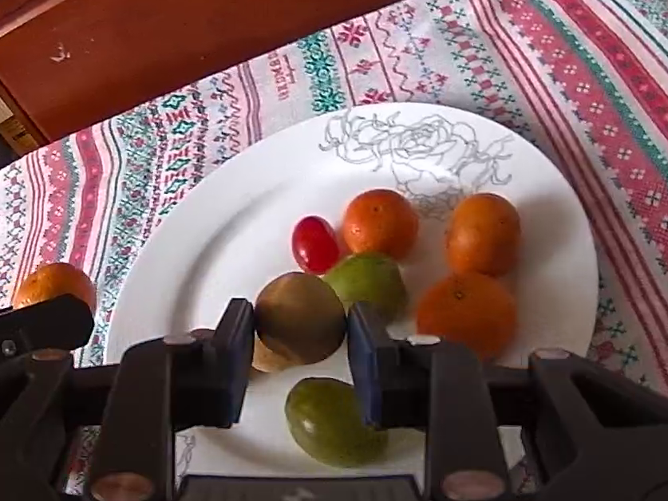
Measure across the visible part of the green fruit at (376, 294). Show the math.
True size ≈ 2.8 cm
Edges: (350, 256), (393, 319)
Apparent size = √((393 - 350)² + (319 - 256)²) = 76 px
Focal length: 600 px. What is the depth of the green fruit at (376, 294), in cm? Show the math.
Distance from the camera = focal length · true size / apparent size = 600 · 2.8 / 76 = 22.1 cm
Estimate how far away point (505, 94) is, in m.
0.284
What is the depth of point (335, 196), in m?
0.277
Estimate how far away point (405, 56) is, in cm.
32.7
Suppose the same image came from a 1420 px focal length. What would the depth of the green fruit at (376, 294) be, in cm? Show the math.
Distance from the camera = focal length · true size / apparent size = 1420 · 2.8 / 76 = 52.3 cm
